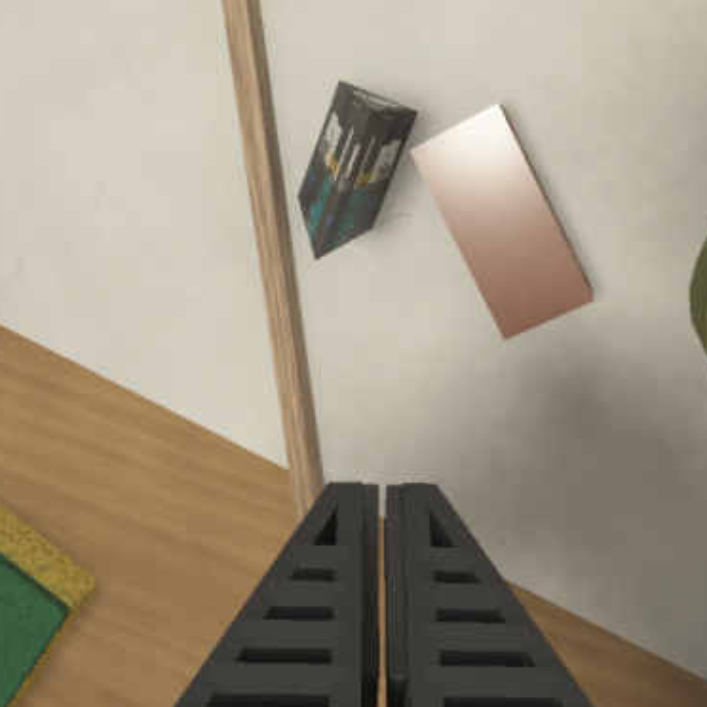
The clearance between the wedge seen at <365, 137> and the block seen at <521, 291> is 0.5 cm.
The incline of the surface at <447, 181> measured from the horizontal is 0 deg.
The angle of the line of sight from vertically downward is 21 deg.
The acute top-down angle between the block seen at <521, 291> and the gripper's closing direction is 61 deg.
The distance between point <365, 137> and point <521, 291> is 7.5 cm.
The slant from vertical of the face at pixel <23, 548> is 1 deg.
